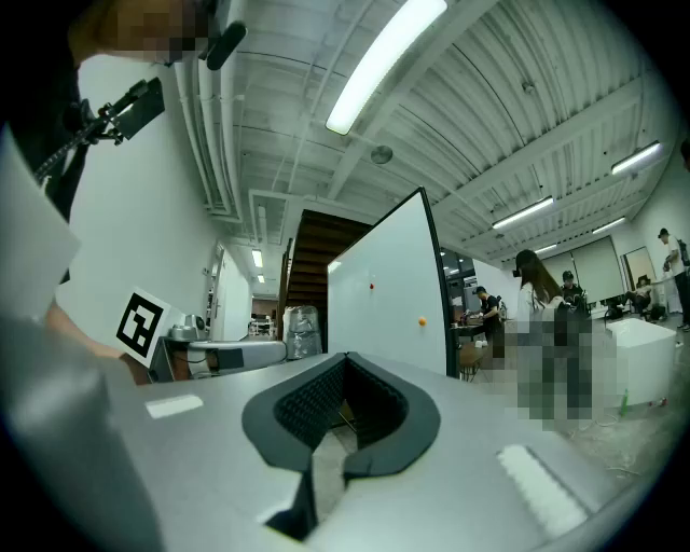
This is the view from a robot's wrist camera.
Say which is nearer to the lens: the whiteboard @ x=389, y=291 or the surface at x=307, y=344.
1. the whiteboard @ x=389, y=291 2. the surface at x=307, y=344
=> 1
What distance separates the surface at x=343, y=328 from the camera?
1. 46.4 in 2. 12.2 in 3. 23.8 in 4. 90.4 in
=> 1
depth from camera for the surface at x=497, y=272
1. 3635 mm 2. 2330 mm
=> 1
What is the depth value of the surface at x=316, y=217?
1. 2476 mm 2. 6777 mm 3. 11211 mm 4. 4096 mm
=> 1
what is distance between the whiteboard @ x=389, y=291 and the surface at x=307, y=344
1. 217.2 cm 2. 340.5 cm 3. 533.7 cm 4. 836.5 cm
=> 1
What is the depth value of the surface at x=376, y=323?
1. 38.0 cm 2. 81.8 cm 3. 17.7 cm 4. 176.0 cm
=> 2
